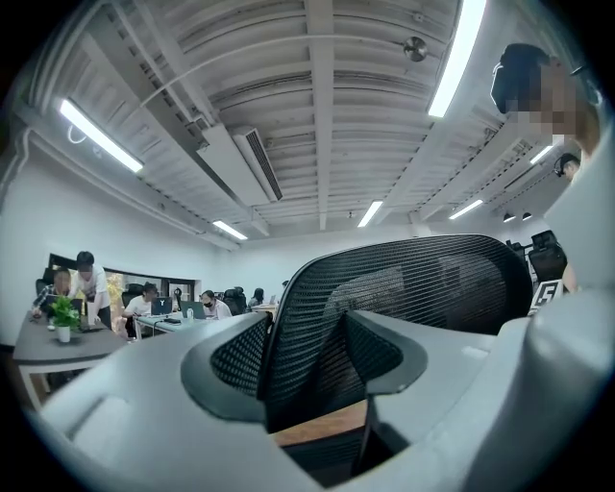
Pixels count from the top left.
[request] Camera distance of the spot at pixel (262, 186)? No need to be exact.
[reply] 2.30 m
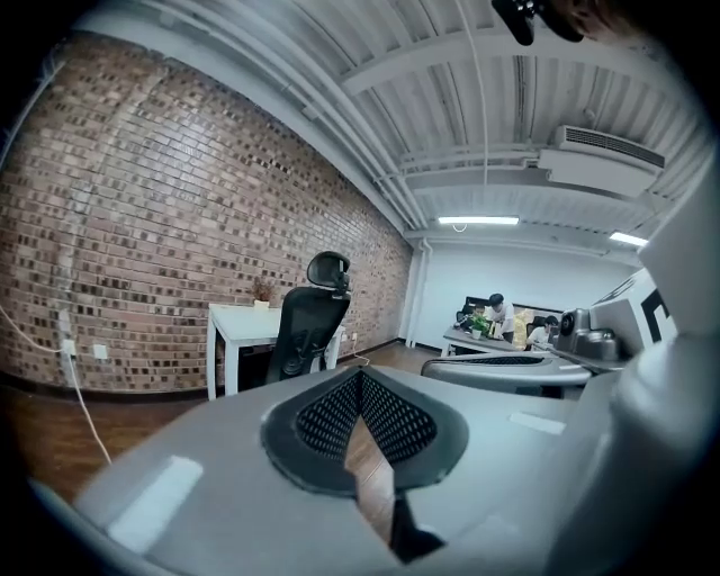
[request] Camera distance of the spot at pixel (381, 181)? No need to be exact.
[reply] 2.17 m
